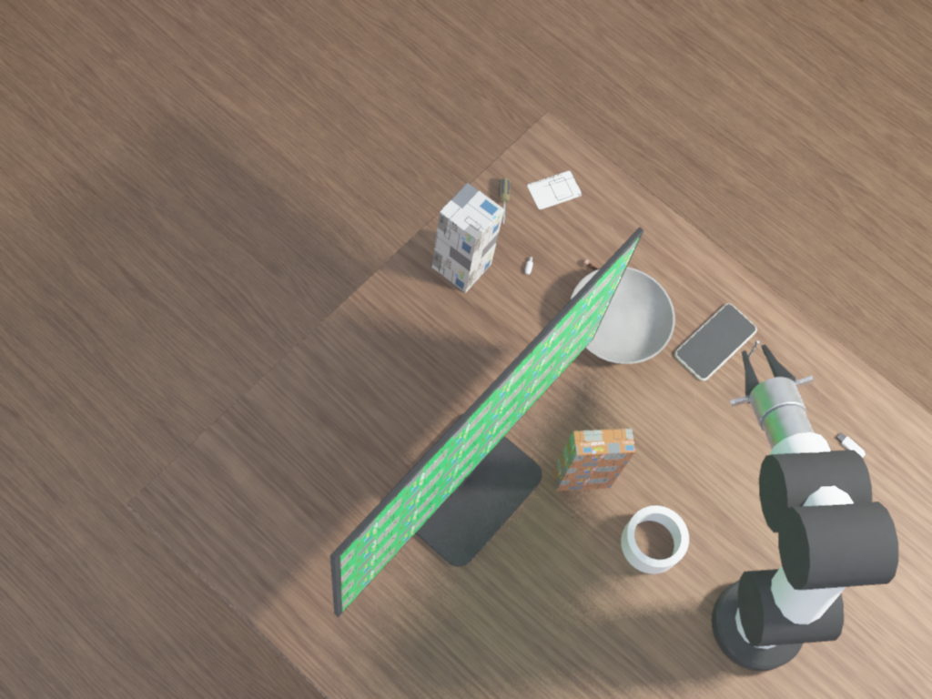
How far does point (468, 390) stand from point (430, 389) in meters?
0.06

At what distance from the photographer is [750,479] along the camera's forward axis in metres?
2.00

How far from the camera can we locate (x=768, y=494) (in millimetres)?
1673

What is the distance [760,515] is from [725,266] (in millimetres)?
456

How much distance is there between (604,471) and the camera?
1882 mm

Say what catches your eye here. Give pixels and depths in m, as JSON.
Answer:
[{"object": "monitor", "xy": [469, 446], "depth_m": 1.651}]

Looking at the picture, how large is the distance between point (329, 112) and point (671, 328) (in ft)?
4.60

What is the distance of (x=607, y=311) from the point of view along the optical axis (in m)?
2.09

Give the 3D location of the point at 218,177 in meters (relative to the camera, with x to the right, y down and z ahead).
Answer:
(-0.619, -0.432, 3.021)

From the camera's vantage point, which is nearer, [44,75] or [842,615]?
[842,615]

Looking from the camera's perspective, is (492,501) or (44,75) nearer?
(492,501)

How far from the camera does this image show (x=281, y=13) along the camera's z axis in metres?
3.23

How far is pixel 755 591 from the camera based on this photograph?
1725 mm

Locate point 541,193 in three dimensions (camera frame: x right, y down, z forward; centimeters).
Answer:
(13.7, -28.2, 217.7)

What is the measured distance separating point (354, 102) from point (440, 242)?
1.26 metres

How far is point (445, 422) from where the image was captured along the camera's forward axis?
1993 mm

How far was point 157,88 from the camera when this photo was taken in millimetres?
3104
